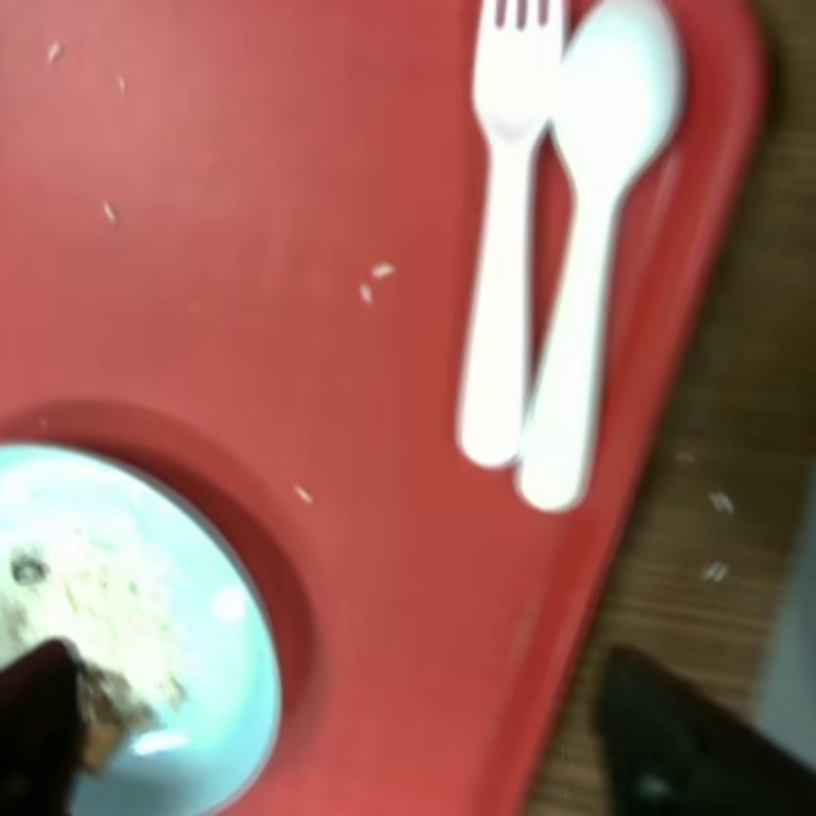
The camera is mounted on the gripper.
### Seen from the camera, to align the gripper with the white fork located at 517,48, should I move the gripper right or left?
right

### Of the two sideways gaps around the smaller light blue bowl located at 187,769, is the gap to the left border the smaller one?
yes

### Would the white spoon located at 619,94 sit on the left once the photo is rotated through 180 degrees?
yes

